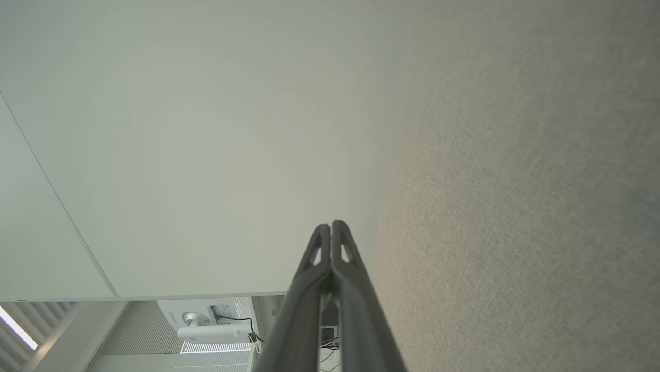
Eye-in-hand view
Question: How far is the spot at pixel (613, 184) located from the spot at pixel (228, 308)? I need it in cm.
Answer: It's about 138.2 cm.

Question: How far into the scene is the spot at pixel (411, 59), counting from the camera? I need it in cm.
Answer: It's roughly 32.7 cm from the lens.

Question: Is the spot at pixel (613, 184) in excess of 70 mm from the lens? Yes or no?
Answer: Yes.

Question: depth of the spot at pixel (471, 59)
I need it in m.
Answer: Roughly 0.203 m from the viewpoint.

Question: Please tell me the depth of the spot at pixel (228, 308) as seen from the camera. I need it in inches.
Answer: The depth is 47.4 in.

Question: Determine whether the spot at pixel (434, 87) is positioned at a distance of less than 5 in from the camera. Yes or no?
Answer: No.

